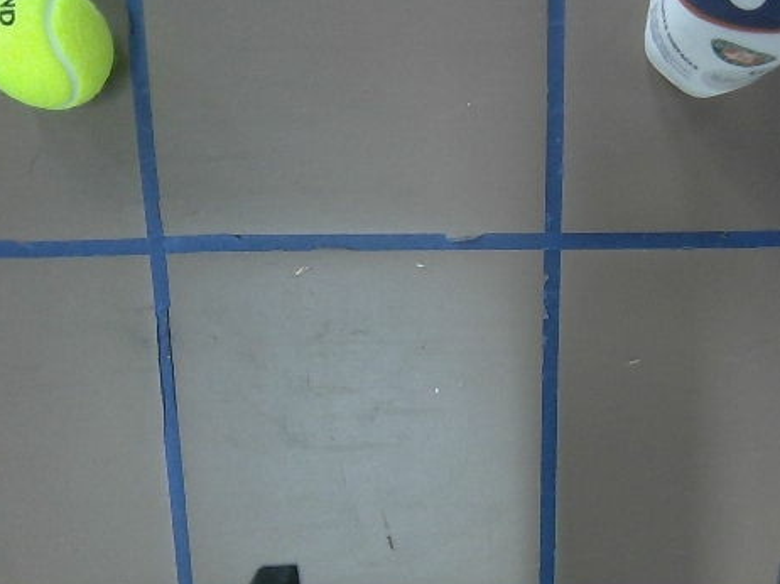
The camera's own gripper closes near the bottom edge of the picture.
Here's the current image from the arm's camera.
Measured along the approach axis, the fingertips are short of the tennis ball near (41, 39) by 0.273 meters.
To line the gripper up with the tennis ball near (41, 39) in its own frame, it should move 0.241 meters left and 0.160 meters up.
